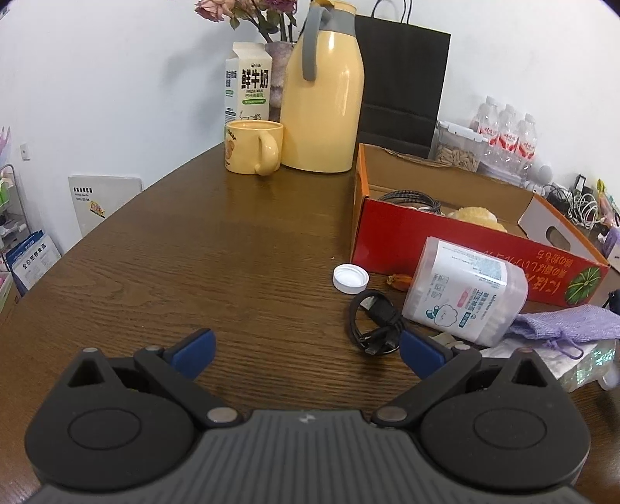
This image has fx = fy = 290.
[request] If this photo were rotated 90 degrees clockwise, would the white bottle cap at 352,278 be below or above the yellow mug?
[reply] below
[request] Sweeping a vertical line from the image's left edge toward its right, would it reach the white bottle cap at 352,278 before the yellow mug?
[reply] no
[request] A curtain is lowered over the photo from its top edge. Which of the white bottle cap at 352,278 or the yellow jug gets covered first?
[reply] the yellow jug
